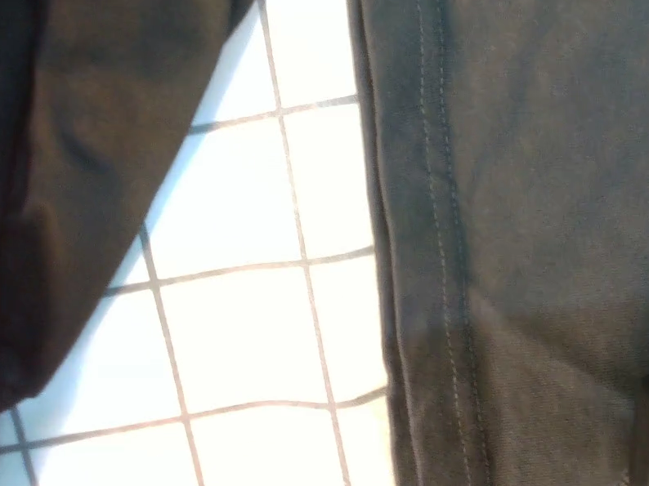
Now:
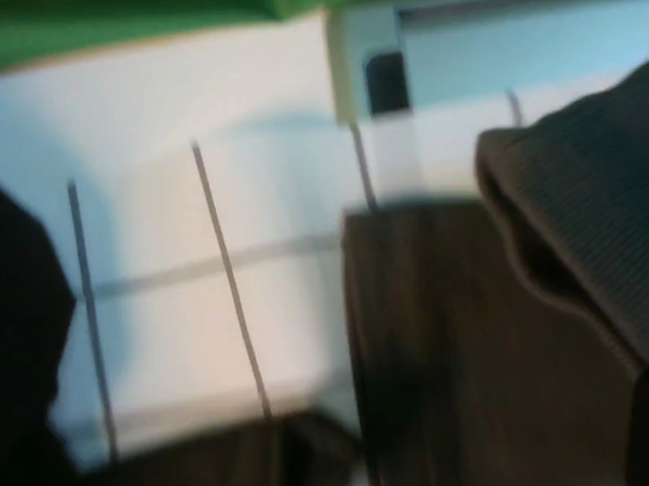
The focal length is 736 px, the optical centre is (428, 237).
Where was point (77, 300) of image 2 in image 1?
out of view
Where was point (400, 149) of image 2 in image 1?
out of view
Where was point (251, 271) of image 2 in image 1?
out of view
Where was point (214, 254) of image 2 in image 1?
out of view
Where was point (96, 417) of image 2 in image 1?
out of view
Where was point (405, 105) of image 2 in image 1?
out of view
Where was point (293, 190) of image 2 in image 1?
out of view
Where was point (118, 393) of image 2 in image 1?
out of view
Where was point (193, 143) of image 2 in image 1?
out of view
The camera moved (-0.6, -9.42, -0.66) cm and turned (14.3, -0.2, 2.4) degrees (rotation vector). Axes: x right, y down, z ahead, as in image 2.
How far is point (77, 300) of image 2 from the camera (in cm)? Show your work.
Match in image 1: out of view, so can't triangulate
Estimated depth ≈ 20.2 cm
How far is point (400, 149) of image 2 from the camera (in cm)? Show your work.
Match in image 1: out of view, so can't triangulate
Estimated depth ≈ 20.3 cm
